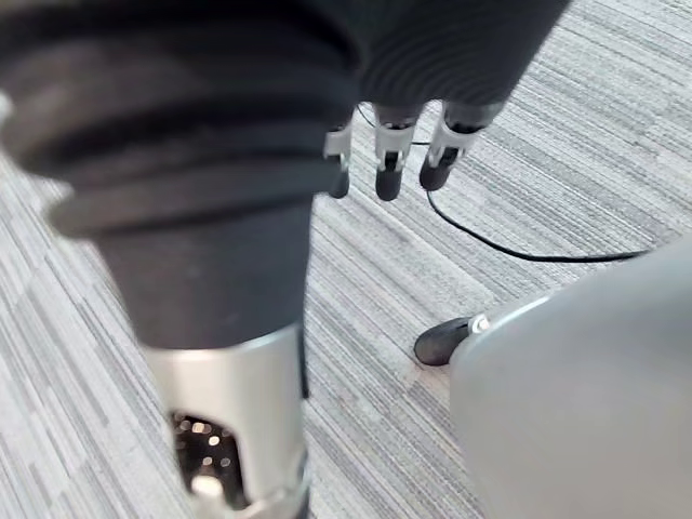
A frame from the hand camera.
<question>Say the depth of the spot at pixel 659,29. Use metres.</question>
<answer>0.518 metres</answer>
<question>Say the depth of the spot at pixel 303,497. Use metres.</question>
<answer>0.076 metres</answer>
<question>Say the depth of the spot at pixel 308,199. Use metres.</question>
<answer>0.060 metres</answer>
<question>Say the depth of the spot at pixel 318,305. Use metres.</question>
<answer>0.635 metres</answer>
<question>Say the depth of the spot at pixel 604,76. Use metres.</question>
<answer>0.536 metres</answer>
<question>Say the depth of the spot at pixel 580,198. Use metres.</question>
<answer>0.520 metres</answer>
